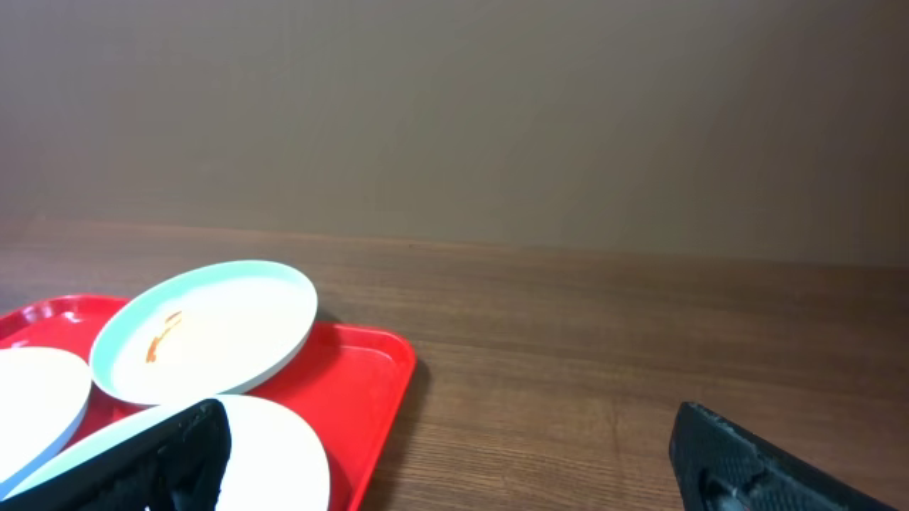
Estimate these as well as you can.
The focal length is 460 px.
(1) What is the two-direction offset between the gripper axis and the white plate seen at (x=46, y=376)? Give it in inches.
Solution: left 12.7in, down 6.6in
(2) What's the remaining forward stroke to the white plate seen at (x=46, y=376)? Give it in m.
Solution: around 0.215m
